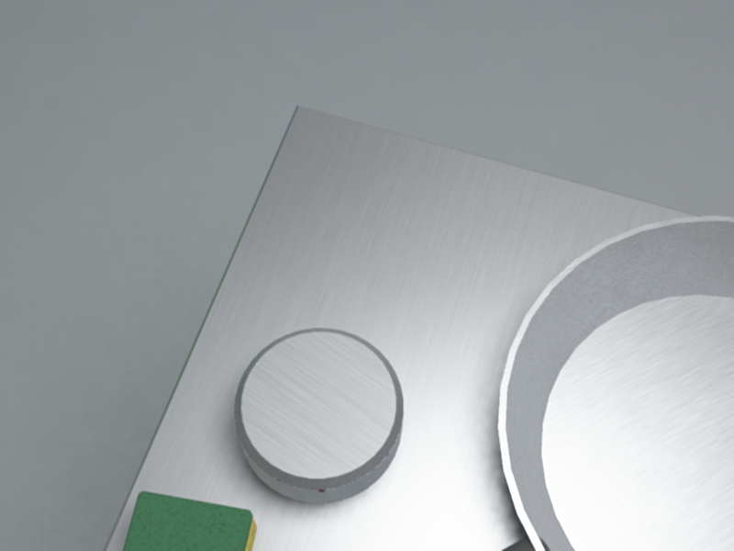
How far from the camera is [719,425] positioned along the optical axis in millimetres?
566

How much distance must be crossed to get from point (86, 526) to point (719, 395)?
2.603 feet

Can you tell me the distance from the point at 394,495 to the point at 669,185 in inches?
35.90

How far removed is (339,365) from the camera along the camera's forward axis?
548 mm

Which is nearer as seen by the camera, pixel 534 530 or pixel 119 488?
pixel 534 530

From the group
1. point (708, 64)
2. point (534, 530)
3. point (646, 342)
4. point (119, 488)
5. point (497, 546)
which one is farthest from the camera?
point (708, 64)

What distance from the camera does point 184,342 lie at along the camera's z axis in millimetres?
1261

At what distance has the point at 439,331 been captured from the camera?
1.950 ft

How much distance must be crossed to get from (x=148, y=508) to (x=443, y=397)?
0.163 m

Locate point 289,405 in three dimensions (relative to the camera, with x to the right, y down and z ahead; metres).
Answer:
(-0.038, 0.064, 0.538)

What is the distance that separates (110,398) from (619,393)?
0.785 metres

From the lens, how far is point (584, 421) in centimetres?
56.7

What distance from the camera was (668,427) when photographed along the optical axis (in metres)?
0.566

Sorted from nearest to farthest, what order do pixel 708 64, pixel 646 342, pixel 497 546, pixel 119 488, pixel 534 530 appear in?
pixel 534 530
pixel 497 546
pixel 646 342
pixel 119 488
pixel 708 64

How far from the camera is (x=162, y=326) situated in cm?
127.0

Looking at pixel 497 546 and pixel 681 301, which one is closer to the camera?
pixel 497 546

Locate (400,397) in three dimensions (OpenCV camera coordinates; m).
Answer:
(0.017, 0.061, 0.543)

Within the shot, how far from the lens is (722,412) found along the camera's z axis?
0.569 metres

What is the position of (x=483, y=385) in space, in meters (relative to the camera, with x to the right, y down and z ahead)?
(0.062, 0.059, 0.580)

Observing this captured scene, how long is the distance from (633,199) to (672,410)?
131 mm

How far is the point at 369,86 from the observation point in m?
1.426

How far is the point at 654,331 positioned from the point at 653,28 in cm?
98.1

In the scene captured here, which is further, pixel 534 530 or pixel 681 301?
pixel 681 301
